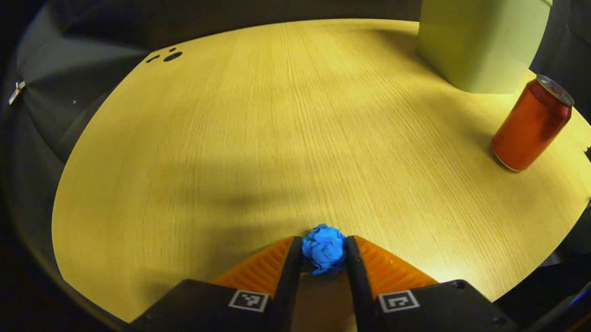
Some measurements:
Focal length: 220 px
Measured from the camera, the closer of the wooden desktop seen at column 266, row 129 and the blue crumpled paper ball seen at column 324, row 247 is the blue crumpled paper ball.
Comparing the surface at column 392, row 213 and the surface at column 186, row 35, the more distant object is the surface at column 186, row 35.
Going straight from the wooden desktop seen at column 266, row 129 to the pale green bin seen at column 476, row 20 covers 12.5 inches.
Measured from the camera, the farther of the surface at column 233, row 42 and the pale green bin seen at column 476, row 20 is the surface at column 233, row 42.
